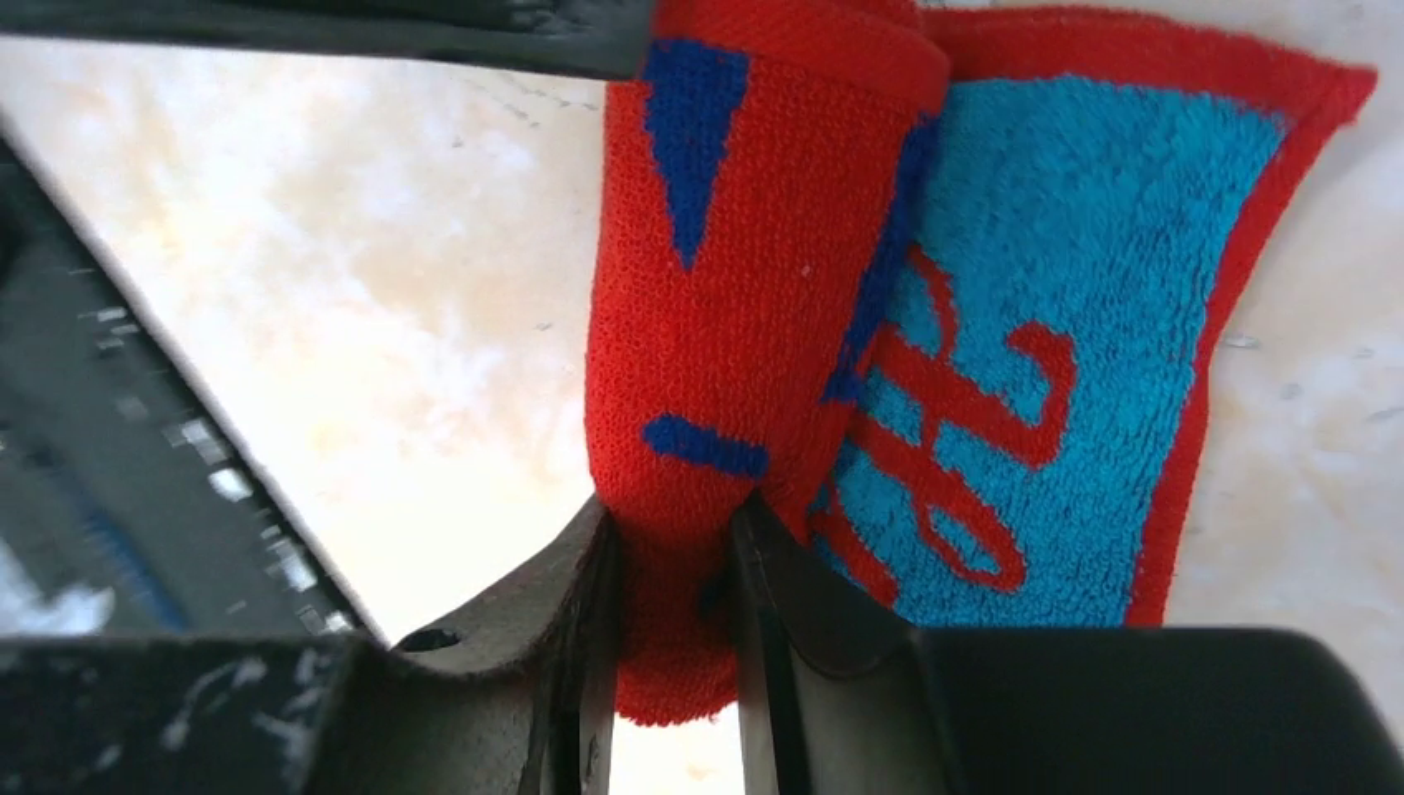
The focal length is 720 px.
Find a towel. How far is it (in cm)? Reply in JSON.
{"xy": [914, 297], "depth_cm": 13.2}
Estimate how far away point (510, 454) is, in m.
0.184
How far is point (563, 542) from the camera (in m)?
0.108
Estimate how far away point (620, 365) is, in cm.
11.6
